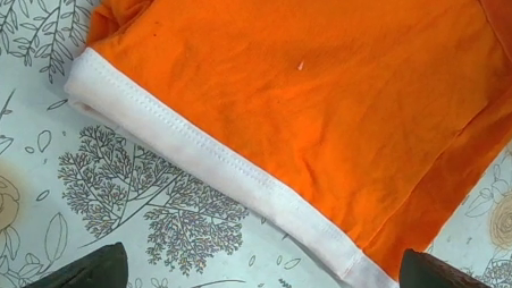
Query: Forward gap along the gripper's pointing direction between gripper tips and the orange cloth at (343,52) in mm? A rough figure will do. Tell me briefly.
Result: 120 millimeters in the pointing direction.
Query: Left or right of the claw is the orange cloth at (343,52)? Tell me briefly.
Result: Right, I think.
